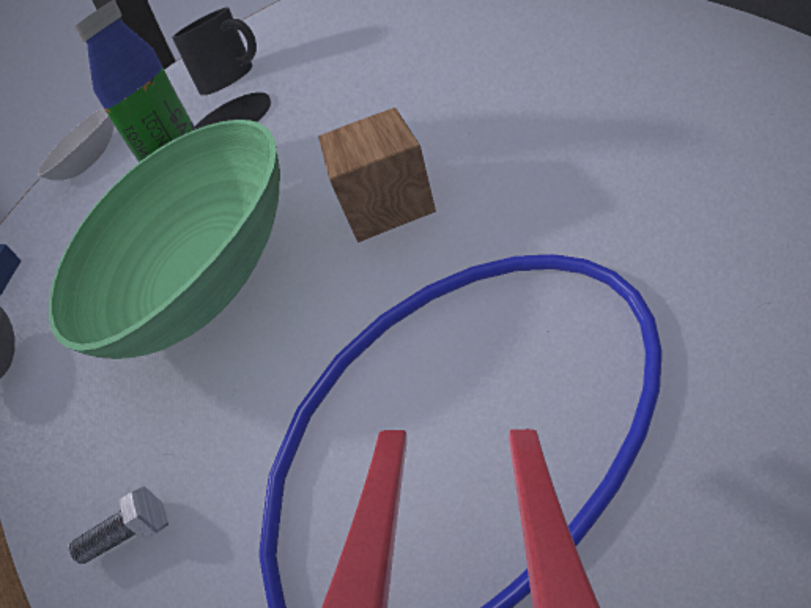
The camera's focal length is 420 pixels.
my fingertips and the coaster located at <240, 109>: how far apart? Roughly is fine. 35 cm.
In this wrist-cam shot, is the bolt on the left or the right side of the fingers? Left.
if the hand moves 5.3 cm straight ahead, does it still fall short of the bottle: Yes.
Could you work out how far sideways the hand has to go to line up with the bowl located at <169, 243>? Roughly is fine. Left by 18 cm.
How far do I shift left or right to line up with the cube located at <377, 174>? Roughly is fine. Left by 3 cm.
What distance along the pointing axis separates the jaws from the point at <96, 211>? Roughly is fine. 11 cm.
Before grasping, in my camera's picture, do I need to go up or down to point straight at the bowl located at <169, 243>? Up.
